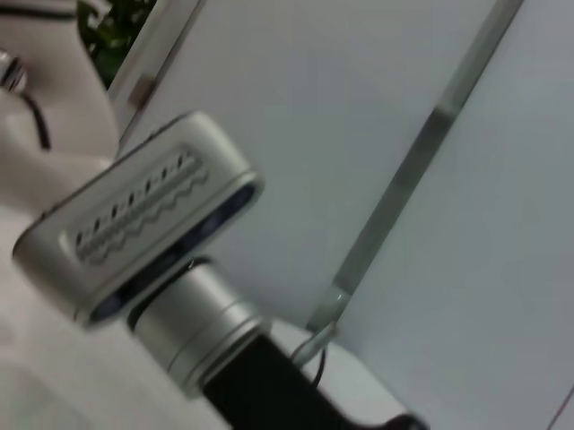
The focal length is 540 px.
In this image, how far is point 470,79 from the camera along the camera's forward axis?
851 mm

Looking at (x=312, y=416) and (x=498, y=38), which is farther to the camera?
(x=498, y=38)

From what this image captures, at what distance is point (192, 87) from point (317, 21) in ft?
0.712

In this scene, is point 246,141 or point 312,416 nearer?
point 312,416

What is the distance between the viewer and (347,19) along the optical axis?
0.836m

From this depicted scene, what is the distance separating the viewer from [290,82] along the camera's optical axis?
843mm

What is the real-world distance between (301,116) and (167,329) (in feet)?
2.072

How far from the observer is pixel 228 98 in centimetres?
84.3

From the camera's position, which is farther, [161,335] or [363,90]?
[363,90]

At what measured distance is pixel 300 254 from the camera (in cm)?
87.5

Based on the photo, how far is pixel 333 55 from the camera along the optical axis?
84.0 cm

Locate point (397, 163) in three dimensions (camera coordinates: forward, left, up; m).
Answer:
(0.862, -0.166, 0.084)

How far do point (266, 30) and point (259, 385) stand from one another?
2.253ft

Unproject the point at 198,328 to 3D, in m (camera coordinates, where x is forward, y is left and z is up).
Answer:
(0.256, 0.044, -0.053)

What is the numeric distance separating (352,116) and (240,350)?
25.37 inches

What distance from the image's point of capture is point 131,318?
270 millimetres

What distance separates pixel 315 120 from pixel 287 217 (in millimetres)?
159

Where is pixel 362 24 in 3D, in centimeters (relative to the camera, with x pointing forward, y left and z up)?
(83.6, -10.7, 29.4)

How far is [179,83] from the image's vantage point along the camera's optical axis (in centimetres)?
84.0

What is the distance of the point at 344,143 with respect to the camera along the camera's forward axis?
859 millimetres

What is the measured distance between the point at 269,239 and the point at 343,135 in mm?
203
